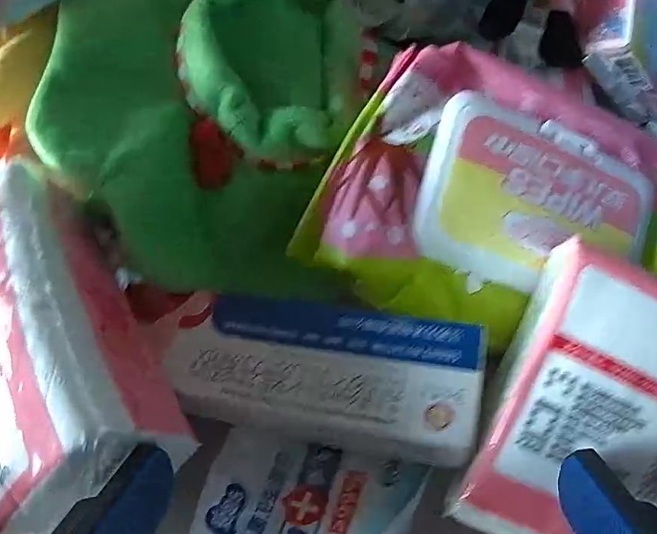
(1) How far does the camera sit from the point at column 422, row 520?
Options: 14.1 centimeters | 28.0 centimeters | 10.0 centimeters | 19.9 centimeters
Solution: 14.1 centimeters
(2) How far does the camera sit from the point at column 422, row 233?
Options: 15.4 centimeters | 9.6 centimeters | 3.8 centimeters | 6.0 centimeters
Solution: 15.4 centimeters
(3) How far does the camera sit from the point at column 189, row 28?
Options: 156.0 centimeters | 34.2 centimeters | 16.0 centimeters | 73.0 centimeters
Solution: 16.0 centimeters
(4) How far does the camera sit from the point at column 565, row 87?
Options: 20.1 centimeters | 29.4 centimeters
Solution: 20.1 centimeters
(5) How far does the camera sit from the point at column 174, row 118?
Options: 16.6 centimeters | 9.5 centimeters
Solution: 16.6 centimeters
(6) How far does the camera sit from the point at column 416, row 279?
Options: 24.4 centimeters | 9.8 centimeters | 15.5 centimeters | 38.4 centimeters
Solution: 15.5 centimeters
